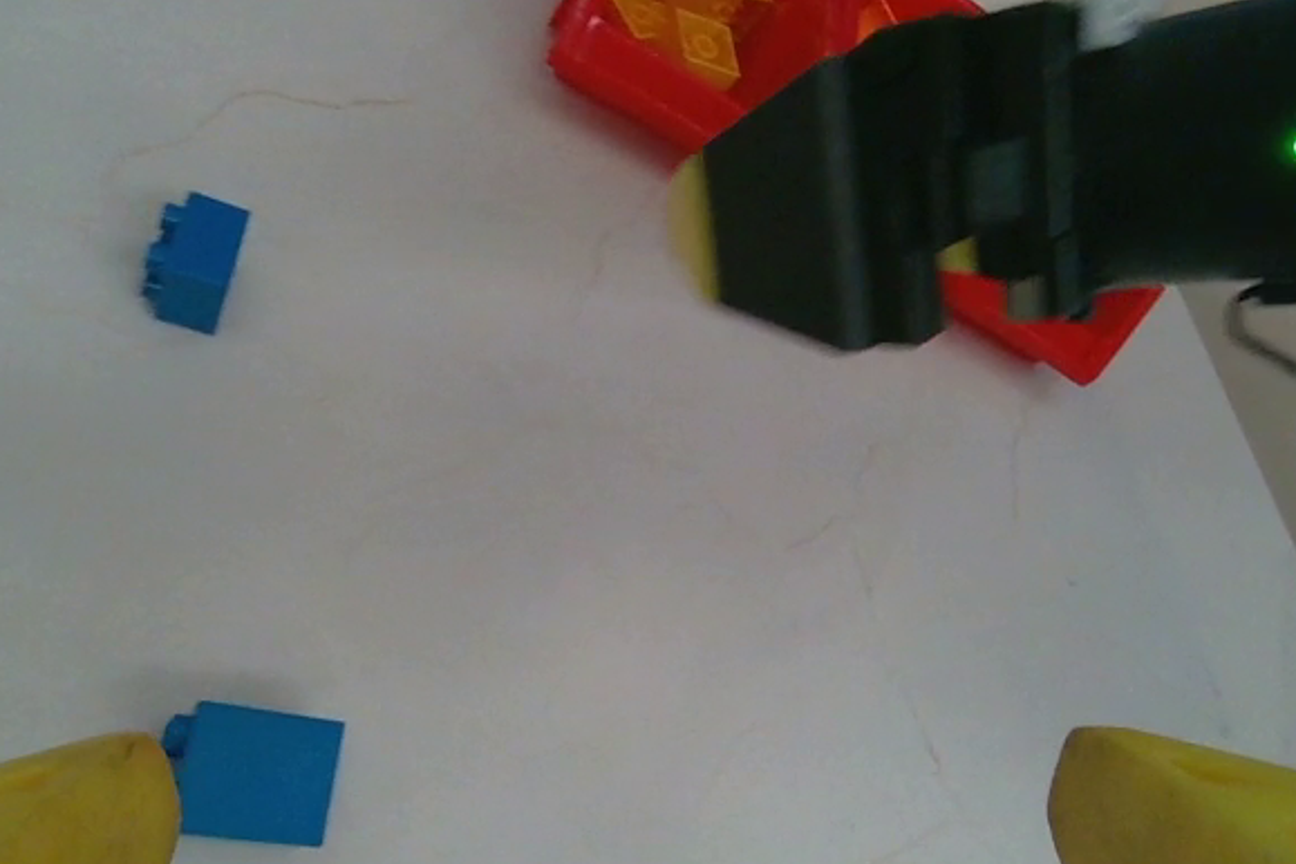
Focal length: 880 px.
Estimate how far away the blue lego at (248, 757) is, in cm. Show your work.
Real size ≈ 3.0 cm
Edges: (236, 837), (256, 711)
Size in the image = √((256 - 236)² + (837 - 711)²) = 128 px
Depth = focal length × real size / size in the image = 880 × 3.0 / 128 = 20.6 cm
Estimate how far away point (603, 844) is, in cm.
29.5
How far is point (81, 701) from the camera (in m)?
0.24
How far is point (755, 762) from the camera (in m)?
0.34
